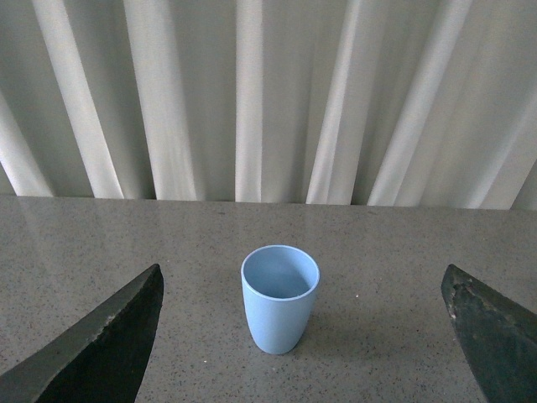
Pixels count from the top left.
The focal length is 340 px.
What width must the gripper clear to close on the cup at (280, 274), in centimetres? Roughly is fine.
approx. 7 cm

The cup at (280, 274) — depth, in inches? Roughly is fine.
approx. 15 in

